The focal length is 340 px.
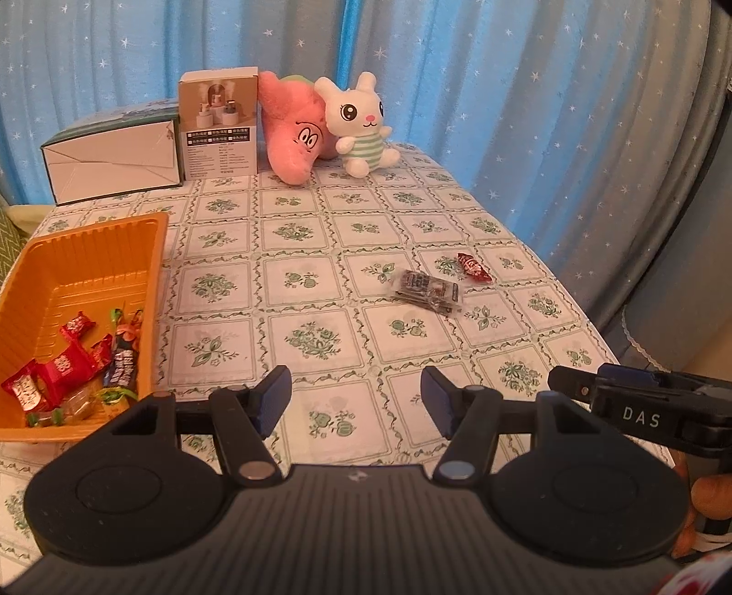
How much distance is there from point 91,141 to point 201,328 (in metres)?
0.411

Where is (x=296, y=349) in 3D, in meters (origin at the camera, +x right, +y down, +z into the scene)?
(-0.057, 0.057, 0.319)

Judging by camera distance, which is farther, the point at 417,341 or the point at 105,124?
the point at 105,124

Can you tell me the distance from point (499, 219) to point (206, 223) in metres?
0.821

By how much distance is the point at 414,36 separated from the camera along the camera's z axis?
594 mm

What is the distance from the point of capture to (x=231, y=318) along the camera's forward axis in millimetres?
337

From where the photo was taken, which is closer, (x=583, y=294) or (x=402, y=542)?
(x=402, y=542)

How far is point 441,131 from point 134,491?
3.068 feet

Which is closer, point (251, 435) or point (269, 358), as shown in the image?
point (251, 435)

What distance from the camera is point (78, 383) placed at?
23.0cm

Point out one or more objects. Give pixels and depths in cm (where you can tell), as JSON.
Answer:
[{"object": "dark clear-wrapped snack pack", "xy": [428, 291]}, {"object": "orange tray", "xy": [87, 256], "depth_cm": 32.2}, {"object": "small red candy", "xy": [474, 267], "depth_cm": 42.3}, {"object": "white rabbit plush", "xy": [359, 126], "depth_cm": 53.4}, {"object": "pink plush", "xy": [295, 133], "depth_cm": 53.8}]

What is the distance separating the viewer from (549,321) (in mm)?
387

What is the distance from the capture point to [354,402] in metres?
0.287

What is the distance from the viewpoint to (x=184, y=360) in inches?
11.46

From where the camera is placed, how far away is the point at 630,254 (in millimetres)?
950

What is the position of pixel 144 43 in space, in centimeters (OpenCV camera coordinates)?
(-53.3, -61.7, 56.1)

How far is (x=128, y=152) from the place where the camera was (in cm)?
44.1

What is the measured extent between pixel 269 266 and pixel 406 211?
0.792 feet
